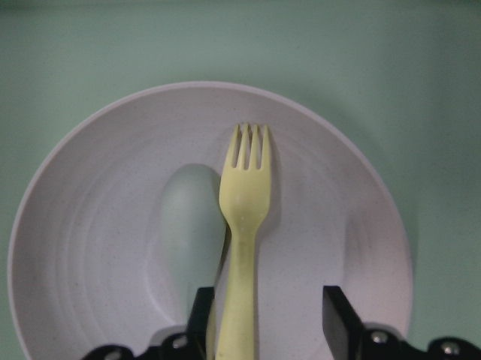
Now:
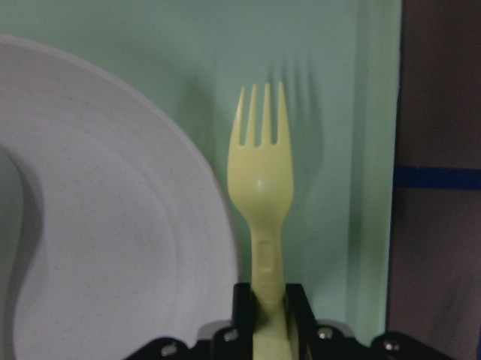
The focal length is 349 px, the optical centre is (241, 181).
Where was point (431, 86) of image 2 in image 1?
out of view
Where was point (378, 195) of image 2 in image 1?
out of view
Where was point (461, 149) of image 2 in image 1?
out of view
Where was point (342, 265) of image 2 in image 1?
out of view
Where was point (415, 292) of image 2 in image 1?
out of view
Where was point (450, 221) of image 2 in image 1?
out of view
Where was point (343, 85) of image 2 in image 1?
out of view
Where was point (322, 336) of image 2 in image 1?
on the gripper
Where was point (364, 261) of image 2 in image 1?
out of view
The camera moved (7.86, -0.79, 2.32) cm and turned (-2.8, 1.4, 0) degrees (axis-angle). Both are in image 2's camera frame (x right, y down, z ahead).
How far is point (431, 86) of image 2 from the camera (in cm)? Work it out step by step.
In image 1: out of view, so can't triangulate
Depth by eye ≈ 15.8 cm
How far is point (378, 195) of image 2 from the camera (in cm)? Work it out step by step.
In image 1: out of view, so can't triangulate
Depth by eye ≈ 16.2 cm
